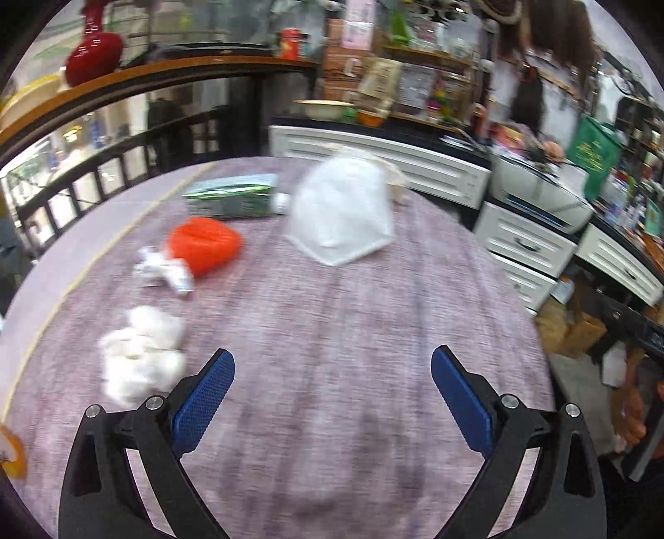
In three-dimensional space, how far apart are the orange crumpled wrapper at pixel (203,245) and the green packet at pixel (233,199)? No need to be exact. It comes to 10 centimeters.
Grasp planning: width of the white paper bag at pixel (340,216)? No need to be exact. It's about 11 centimeters across.
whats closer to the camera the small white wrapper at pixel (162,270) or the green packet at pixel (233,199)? The small white wrapper is nearer.
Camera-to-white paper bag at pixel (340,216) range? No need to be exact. 24 centimeters, roughly.
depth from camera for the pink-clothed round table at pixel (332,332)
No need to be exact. The depth is 20 centimeters.
